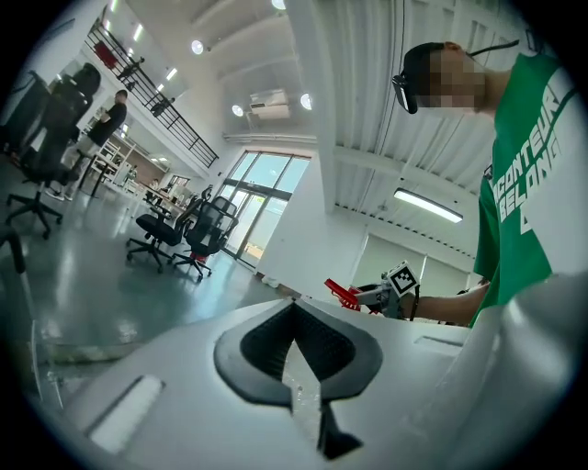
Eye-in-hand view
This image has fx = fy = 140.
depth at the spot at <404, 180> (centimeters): 173
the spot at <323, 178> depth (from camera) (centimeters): 239
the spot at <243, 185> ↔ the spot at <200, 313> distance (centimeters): 496
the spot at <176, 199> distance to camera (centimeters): 193
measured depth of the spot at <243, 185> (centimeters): 513
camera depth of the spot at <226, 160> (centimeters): 567
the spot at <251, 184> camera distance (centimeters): 505
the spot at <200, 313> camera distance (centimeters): 100
